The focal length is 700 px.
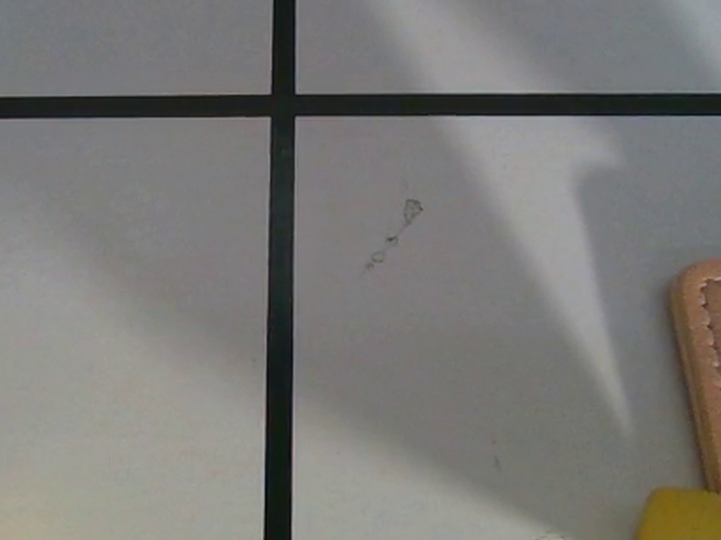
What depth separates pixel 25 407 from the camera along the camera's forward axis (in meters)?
0.097

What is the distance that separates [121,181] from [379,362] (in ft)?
0.161

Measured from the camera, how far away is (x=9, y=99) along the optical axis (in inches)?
4.29

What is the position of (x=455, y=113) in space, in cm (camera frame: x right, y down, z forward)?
(1.5, -2.5, 11.4)

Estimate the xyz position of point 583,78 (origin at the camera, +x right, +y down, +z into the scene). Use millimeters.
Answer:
(36, -31, 117)

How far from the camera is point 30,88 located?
4.32 inches

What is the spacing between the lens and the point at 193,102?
11.1 centimetres

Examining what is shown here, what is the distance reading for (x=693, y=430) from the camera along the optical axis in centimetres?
10.3

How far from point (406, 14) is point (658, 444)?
0.254ft

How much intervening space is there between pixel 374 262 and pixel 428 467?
31 mm

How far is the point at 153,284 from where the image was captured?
0.103 meters

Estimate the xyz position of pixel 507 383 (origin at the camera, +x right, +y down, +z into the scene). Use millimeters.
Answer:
(21, 16, 104)

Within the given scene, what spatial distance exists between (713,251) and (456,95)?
4.6cm

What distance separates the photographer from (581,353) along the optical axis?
10.6 cm

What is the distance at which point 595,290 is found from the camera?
10.8 centimetres

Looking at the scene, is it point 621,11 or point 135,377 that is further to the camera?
point 621,11

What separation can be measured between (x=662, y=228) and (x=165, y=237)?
0.076m

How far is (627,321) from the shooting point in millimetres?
107
